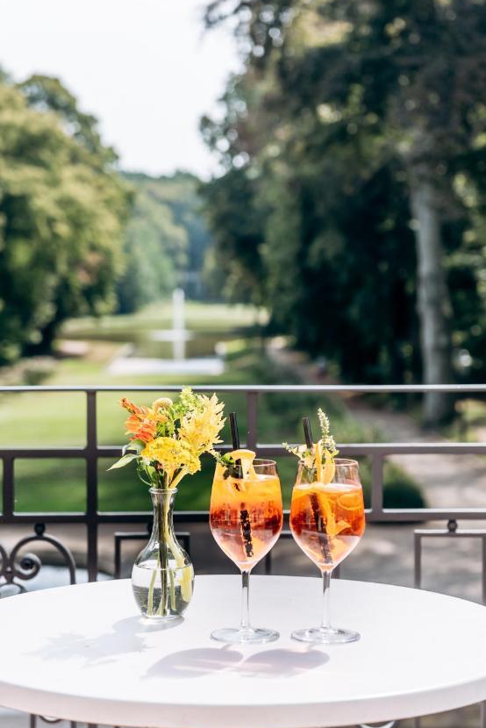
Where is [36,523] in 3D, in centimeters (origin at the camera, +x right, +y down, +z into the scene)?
(-57, 44, 288)

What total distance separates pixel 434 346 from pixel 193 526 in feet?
20.8

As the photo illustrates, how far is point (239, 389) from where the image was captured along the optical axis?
110 inches

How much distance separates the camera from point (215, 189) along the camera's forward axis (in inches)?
1131

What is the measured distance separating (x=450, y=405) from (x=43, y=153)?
2065 centimetres

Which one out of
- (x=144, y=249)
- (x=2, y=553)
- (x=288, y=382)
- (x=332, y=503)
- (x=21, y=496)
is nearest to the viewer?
(x=332, y=503)

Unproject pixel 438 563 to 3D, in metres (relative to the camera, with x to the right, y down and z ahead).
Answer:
(2.56, 2.62, 13.75)

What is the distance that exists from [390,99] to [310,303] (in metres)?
9.03

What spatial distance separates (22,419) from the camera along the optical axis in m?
37.4

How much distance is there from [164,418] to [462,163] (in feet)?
53.6

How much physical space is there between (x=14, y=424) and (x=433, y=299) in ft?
61.1

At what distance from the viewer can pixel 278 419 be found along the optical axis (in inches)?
1046

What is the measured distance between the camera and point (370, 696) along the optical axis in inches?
56.9

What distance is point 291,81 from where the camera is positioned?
1767 centimetres

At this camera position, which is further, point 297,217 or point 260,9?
point 297,217

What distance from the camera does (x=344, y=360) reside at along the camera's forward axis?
2677cm

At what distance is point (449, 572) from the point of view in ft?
43.6

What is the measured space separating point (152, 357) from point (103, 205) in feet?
53.8

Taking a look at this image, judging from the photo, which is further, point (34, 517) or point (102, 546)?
point (102, 546)

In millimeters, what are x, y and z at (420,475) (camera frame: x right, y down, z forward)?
(3072, 1934, 18128)

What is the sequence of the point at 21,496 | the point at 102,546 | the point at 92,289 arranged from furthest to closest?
the point at 92,289, the point at 21,496, the point at 102,546

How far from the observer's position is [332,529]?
174 centimetres

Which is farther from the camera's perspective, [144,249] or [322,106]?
[144,249]
